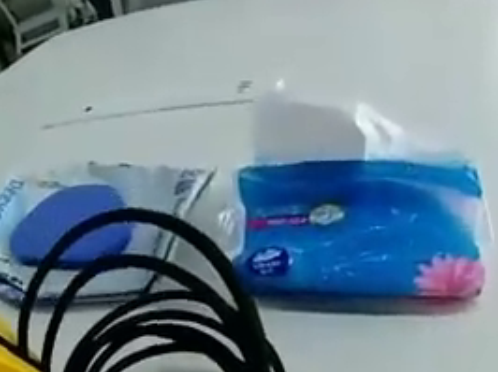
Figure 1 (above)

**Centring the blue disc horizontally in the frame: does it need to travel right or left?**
Right

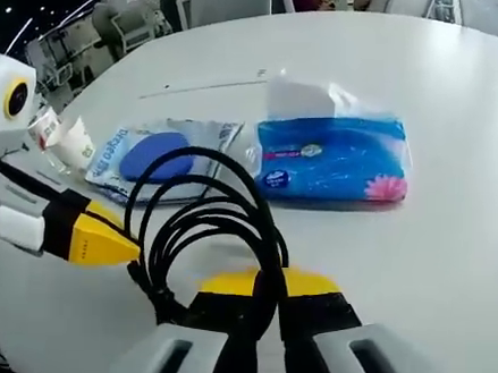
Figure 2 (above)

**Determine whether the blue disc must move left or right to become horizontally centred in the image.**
Right

